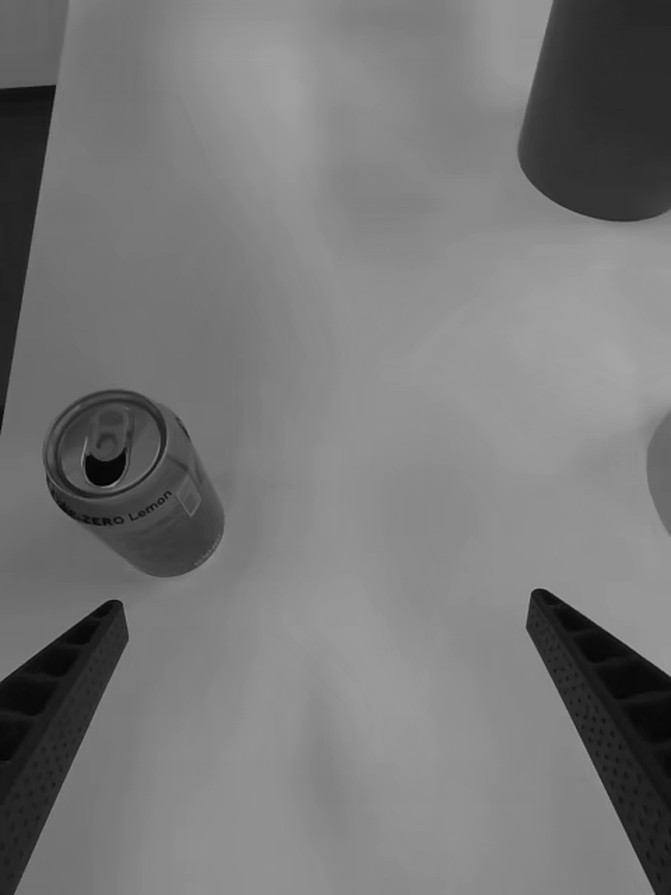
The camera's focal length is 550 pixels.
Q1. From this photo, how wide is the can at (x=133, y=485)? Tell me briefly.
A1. Around 0.063 m across.

